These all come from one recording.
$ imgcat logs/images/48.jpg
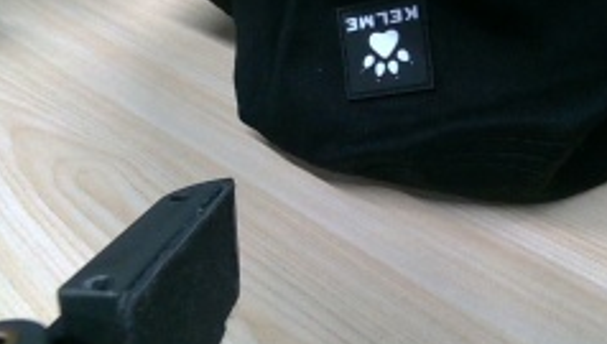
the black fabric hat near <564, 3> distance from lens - 15.5 cm
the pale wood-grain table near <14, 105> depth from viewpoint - 27.9 cm
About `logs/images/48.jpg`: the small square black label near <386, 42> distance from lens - 17.7 cm
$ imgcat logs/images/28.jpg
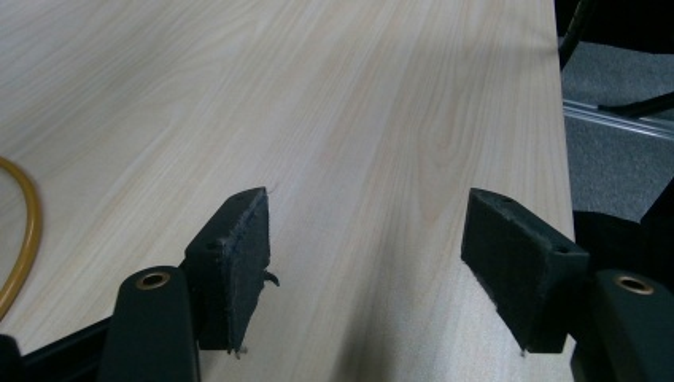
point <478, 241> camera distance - 9.5 cm
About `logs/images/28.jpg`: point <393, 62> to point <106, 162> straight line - 19.6 cm
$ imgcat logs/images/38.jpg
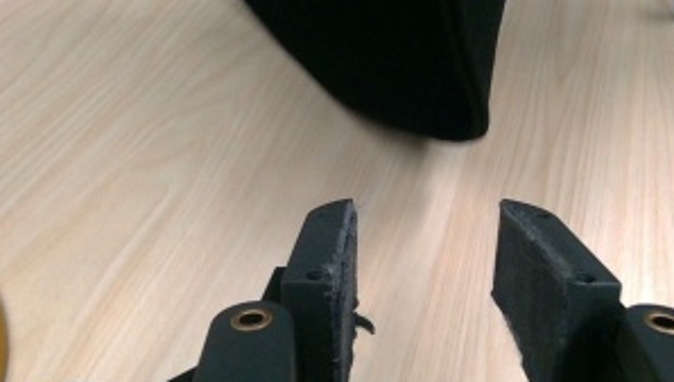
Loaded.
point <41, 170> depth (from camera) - 24.4 cm
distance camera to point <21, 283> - 20.5 cm
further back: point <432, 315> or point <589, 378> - point <432, 315>
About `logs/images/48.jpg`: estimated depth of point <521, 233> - 16.9 cm
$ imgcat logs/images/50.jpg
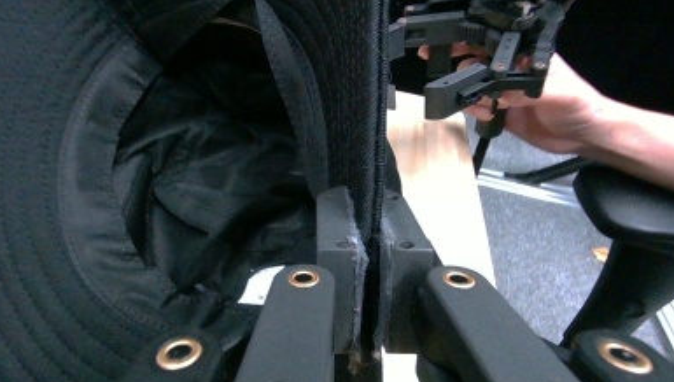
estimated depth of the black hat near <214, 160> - 26.5 cm
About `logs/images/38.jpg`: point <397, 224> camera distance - 21.2 cm
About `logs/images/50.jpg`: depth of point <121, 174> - 23.4 cm
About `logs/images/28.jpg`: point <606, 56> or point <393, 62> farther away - point <606, 56>
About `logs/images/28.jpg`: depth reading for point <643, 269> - 22.1 cm
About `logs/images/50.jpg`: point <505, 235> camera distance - 120.2 cm
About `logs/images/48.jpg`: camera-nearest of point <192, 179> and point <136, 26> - point <192, 179>
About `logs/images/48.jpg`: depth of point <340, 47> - 18.6 cm
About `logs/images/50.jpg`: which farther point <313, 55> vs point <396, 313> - point <313, 55>
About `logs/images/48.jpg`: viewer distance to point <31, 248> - 20.5 cm
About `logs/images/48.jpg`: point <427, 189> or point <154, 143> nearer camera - point <427, 189>
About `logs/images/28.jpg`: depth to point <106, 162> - 19.0 cm
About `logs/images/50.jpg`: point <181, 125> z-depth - 26.9 cm
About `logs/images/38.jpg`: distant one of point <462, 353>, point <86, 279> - point <86, 279>
